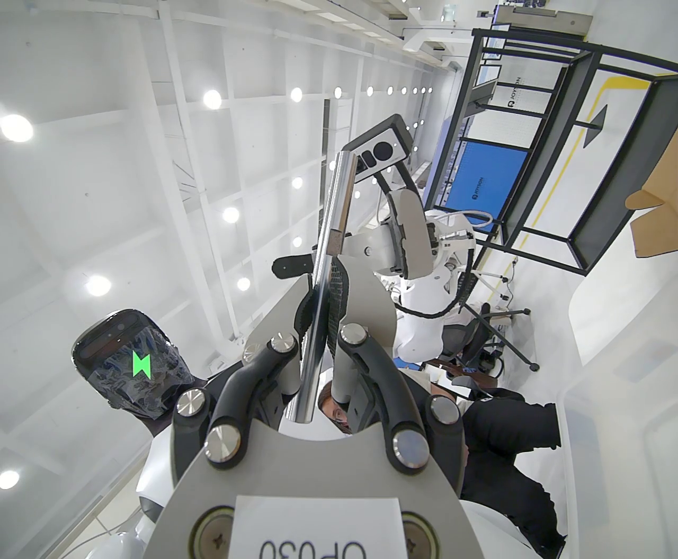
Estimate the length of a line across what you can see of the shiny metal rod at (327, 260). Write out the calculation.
Actual size ≈ 13.3 cm
Endpoints: (297, 421), (348, 151)
Size in the image = sqrt((348 - 297)^2 + (421 - 151)^2) = 275 px
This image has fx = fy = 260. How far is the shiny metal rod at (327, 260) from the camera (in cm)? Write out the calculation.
Distance from the camera = focal length * actual size / size in the image = 260 * 13.3 / 275 = 12.6 cm
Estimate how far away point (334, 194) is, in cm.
12.8
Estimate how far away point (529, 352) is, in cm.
200.2
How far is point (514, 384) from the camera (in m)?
2.031
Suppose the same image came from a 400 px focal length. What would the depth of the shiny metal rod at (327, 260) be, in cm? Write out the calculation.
Distance from the camera = focal length * actual size / size in the image = 400 * 13.3 / 275 = 19.3 cm
